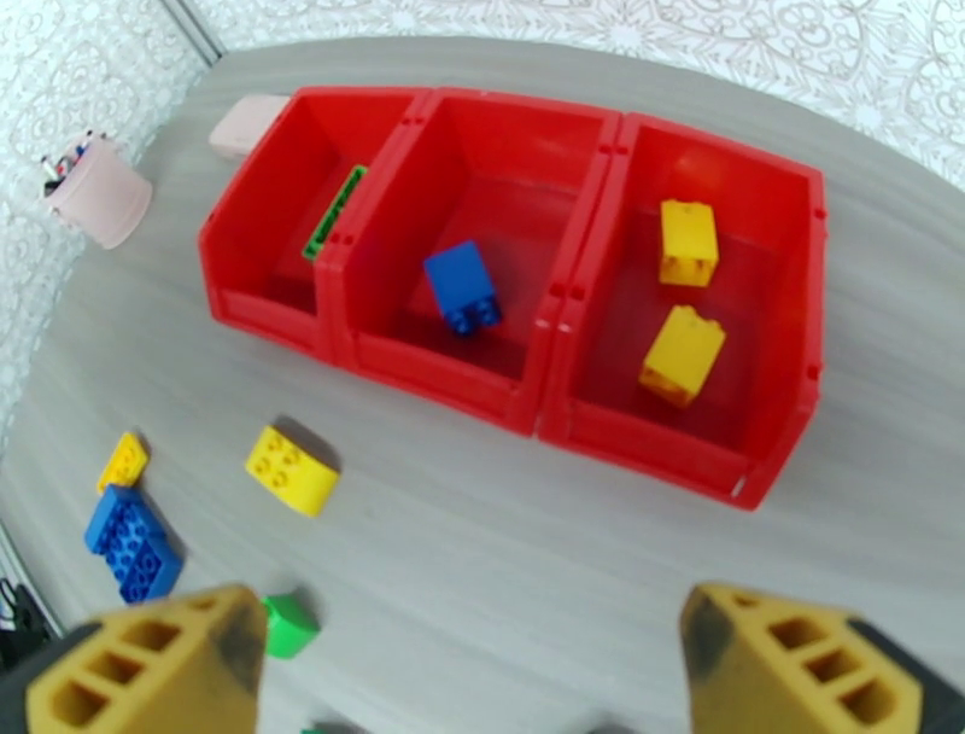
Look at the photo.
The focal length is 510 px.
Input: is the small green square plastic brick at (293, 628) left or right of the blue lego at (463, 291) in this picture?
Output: left
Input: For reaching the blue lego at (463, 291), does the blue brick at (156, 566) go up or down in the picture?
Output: up
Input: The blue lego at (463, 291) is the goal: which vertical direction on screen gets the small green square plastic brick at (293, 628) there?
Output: up
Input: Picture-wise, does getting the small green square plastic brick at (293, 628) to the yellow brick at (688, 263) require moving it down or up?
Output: up
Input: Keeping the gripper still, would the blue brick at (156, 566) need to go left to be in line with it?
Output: No.
